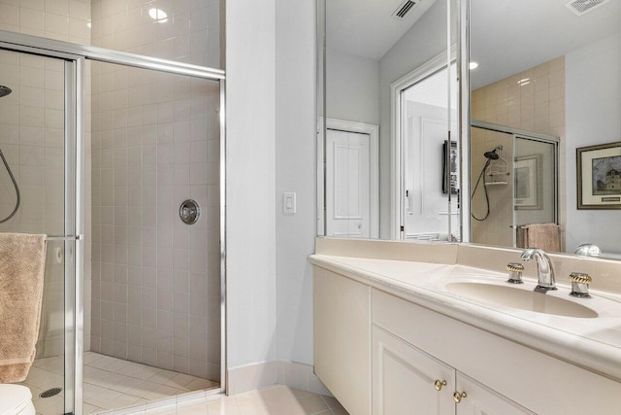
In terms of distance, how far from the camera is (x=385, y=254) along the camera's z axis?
165 centimetres

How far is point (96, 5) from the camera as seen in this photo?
2436mm

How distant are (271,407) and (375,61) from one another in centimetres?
183

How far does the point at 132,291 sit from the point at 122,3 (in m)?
2.00

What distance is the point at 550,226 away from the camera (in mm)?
1146

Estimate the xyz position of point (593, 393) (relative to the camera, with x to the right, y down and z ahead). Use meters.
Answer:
(0.51, 0.33, 0.60)

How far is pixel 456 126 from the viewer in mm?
1452

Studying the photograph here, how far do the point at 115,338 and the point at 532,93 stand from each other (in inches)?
107

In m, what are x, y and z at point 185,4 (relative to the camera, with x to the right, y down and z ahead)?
(-0.80, -1.30, 2.16)

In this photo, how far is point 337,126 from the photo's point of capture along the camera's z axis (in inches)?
72.6

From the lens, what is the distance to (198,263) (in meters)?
2.11

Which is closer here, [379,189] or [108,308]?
[379,189]

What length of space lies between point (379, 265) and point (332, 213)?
476 mm

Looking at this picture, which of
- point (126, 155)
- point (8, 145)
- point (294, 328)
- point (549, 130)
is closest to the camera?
point (549, 130)

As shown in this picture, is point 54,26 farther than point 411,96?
Yes

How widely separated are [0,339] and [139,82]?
1.64 m

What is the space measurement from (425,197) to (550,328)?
92 cm

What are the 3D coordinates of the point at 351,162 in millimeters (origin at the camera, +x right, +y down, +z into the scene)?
(223, -241, 1812)

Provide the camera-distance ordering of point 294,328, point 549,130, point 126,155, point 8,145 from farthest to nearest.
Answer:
point 126,155 > point 294,328 > point 8,145 > point 549,130

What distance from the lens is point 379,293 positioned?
1.24 m

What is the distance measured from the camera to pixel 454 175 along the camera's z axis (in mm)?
1474

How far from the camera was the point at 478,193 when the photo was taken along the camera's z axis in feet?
4.60
